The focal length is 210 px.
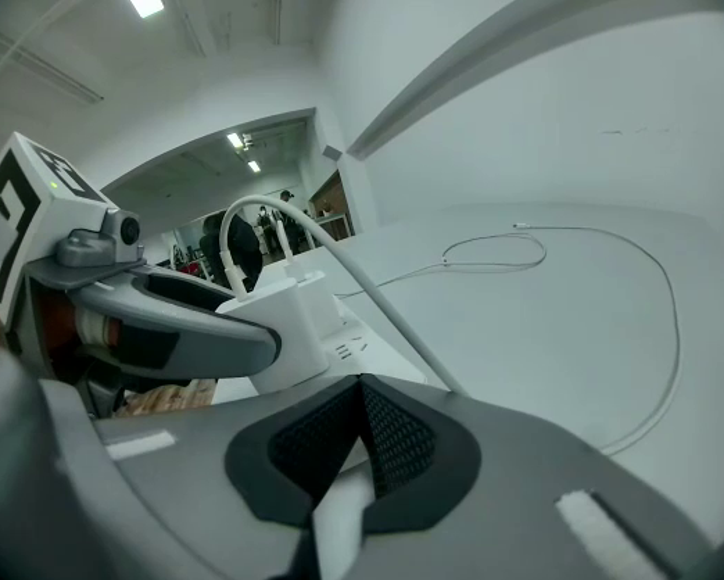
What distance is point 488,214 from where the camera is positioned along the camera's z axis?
598 millimetres

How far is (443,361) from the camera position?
0.526ft

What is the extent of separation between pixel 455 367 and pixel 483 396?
3.3cm

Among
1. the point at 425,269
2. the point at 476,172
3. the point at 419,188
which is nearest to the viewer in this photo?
the point at 425,269

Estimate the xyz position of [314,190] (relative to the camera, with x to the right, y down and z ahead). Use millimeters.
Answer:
(-1139, -2329, 4528)

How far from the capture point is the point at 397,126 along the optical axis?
139.6 centimetres

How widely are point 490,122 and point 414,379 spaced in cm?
118.2

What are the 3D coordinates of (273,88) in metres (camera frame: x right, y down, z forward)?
(-1.068, -2.379, 1.731)

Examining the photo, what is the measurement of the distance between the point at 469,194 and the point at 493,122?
1.379ft

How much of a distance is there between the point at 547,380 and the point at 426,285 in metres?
0.195

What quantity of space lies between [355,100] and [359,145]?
1.763 ft

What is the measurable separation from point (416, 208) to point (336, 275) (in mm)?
1457

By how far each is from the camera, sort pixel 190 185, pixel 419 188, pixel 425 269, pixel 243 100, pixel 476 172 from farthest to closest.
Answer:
pixel 190 185
pixel 243 100
pixel 419 188
pixel 476 172
pixel 425 269

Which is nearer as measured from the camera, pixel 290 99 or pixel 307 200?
pixel 290 99

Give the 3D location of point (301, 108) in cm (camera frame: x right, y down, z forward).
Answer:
(-73.7, -215.5, 193.2)

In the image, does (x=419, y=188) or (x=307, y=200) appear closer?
(x=419, y=188)

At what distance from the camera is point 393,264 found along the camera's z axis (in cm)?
40.3

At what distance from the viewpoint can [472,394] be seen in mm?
125

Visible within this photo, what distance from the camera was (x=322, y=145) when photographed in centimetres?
227.9

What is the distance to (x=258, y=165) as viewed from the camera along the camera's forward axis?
426.8cm

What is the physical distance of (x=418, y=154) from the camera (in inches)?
52.28

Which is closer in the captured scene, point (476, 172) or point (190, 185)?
point (476, 172)

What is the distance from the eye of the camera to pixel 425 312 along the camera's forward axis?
0.230 m
